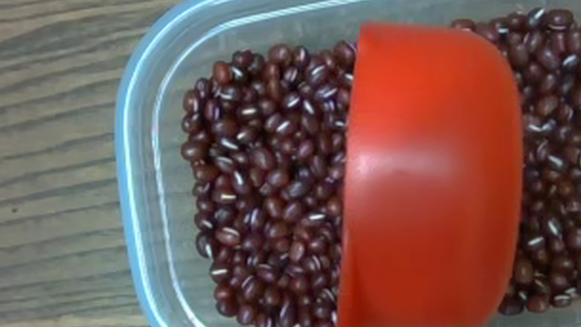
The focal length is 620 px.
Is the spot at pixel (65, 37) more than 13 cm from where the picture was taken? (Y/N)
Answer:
Y
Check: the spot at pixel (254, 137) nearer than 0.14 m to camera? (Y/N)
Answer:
N
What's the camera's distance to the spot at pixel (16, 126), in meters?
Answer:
0.263 m
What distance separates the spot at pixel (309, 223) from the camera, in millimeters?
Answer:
196 mm
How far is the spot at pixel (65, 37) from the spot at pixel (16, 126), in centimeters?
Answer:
4.1 cm
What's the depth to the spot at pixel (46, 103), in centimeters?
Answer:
26.1 cm
